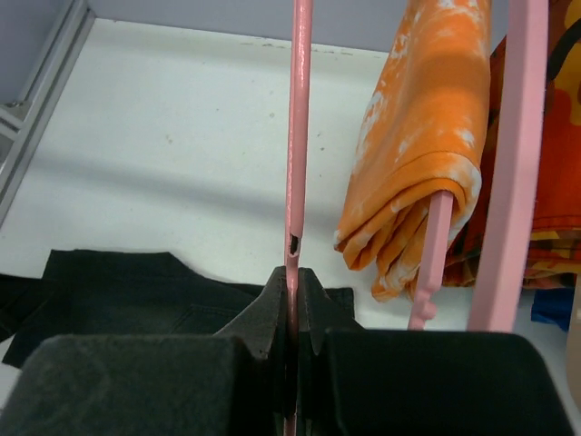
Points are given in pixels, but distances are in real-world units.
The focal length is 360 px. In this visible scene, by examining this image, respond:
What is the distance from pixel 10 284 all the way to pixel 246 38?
0.561 m

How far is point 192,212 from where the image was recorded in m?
0.569

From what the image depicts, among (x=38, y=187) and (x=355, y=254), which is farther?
(x=38, y=187)

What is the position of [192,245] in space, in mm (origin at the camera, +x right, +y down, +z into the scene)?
(-158, 39, 550)

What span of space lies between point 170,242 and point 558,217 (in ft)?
1.636

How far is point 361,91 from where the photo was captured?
61.1 centimetres

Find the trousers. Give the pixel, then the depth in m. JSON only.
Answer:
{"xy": [118, 290], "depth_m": 0.520}

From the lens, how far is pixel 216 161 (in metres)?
0.596

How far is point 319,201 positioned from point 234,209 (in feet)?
0.437

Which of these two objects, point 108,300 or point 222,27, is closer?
point 108,300

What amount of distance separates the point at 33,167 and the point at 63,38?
25.8cm

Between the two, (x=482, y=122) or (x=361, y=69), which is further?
(x=361, y=69)

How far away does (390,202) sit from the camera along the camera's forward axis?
0.243m

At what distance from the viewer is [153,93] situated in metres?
0.659

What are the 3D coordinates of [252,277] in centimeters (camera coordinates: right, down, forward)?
(-6.2, 8.3, 52.3)

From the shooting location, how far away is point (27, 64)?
2.288 ft

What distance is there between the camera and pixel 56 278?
539mm

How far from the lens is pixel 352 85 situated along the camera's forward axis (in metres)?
0.617
